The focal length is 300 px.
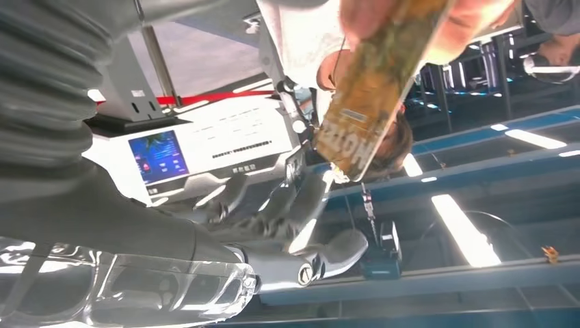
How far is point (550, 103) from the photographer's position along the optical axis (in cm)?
471.3

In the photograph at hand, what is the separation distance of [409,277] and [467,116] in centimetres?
405.8

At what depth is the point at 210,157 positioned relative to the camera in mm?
5988

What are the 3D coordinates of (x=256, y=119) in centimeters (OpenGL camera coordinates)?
(-63.6, 90.9, -566.3)

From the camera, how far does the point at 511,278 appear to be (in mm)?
1912

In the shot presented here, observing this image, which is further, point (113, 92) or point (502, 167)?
point (502, 167)

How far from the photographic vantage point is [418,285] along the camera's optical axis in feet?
6.84

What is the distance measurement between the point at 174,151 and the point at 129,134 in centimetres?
528.4

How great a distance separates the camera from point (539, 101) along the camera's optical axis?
4.76 m

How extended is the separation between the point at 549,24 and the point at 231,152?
508.7 centimetres

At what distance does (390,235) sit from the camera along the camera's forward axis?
6.493 ft

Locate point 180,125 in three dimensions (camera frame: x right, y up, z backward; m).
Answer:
(-0.503, 0.194, -1.358)

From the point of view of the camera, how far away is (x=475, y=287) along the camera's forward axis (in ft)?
6.51

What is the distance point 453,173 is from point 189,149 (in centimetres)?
473.2

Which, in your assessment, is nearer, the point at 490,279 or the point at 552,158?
the point at 490,279

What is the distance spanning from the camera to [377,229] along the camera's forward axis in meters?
2.09

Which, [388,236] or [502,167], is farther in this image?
[502,167]

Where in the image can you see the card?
(375,96)
